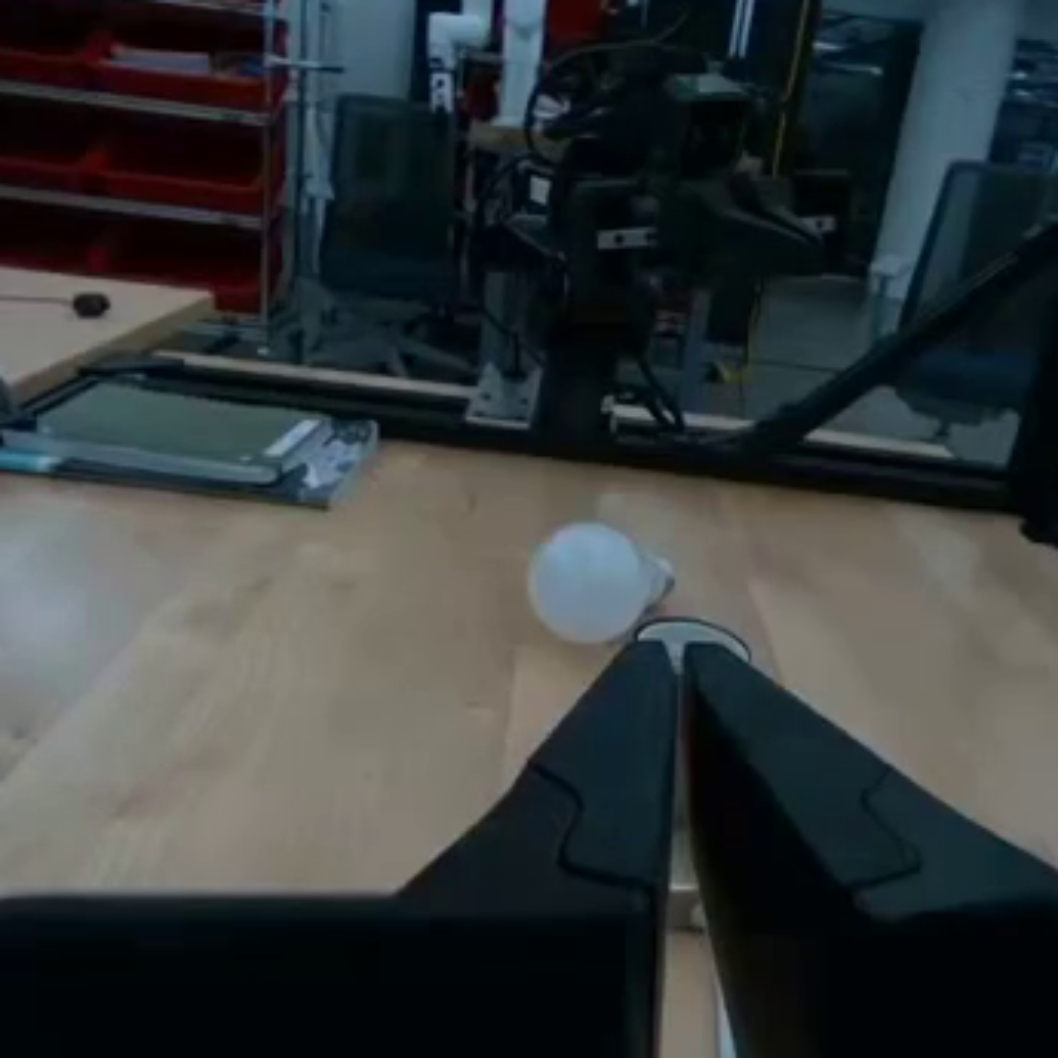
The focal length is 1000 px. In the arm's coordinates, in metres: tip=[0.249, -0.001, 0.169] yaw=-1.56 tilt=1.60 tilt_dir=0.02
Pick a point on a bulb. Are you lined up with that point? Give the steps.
Bulb: pixel (599, 581)
Where the gripper would land if lowered straight down: below the picture
Offset right in the picture ≈ 0.013 m
Offset up in the picture ≈ 0.329 m
Picture right, in the arm's axes = (cos(yaw), sin(yaw)) = (cos(-1.56), sin(-1.56)) = (0.011, -1.000)
Picture up, in the arm's axes = (-sin(yaw), cos(yaw)) = (1.000, 0.011)
Move = offset right × picture right + offset up × picture up = 0.013 × (0.011, -1.000) + 0.329 × (1.000, 0.011) = (0.329, -0.009) m
Goal = tip + move = (0.249, -0.001) + (0.329, -0.009) = (0.578, -0.010) m
Distance to move = √(0.329² + (-0.009)²) = 0.329 m
Lined up (within 0.02 m)? 0.329 ≥ 0.02, so no
